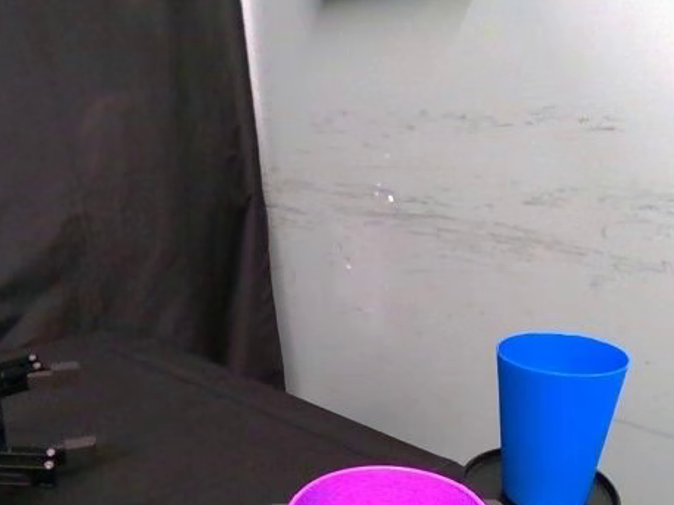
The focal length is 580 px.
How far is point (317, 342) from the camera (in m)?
1.04
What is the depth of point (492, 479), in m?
0.33
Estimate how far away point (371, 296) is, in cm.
91.8
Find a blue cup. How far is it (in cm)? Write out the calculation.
Position in the image: (559, 380)
Opposite edges: (501, 424), (609, 424)
Apparent size = 609 - 501 = 108 px
Physical size ≈ 5.1 cm
Depth = focal length × physical size / apparent size = 580 × 5.1 / 108 = 27.4 cm
